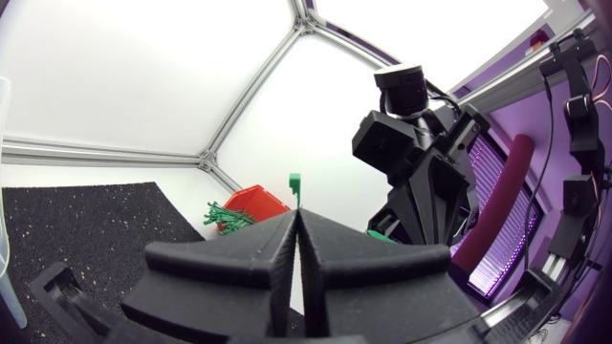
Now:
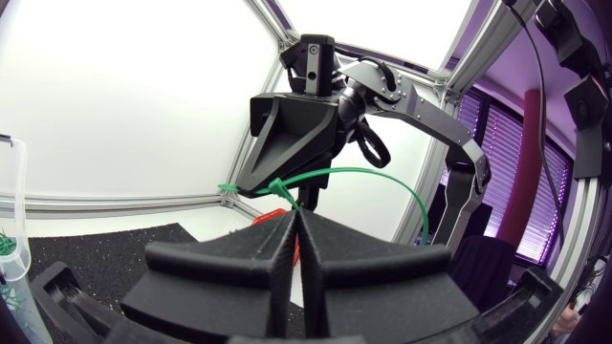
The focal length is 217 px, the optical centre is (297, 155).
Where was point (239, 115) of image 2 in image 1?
[235, 85]
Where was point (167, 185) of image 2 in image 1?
[150, 140]
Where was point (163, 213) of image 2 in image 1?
[140, 168]
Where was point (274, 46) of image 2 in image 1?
[291, 20]
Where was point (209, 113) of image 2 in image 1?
[209, 73]
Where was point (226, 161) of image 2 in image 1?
[212, 125]
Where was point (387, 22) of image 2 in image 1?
[414, 34]
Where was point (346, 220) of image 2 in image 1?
[319, 210]
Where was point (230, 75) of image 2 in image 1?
[240, 40]
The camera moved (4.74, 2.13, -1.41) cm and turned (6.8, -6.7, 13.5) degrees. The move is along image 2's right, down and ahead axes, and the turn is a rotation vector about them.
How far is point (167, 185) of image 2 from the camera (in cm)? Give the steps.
Same point in image 1: (150, 140)
Lens distortion: too large to triangulate
Depth by eye ~ 62.2 cm
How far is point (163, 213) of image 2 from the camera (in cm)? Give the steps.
Same point in image 1: (140, 168)
Lens distortion: too large to triangulate
Depth by eye ~ 57.2 cm
